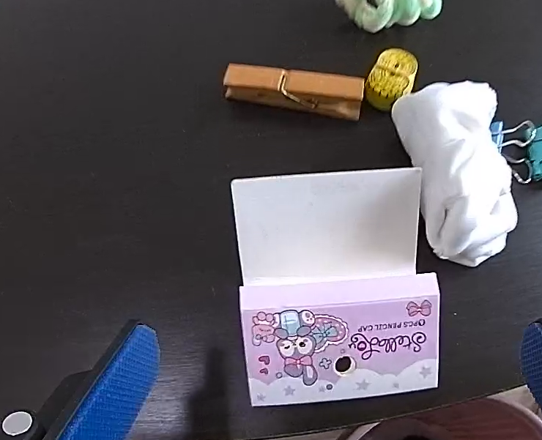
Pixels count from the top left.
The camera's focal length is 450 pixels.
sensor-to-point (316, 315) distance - 5.5 inches.
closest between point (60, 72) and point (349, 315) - Point (349, 315).
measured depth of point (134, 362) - 4.2 inches.
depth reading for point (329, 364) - 5.5 inches.
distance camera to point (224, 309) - 6.3 inches.
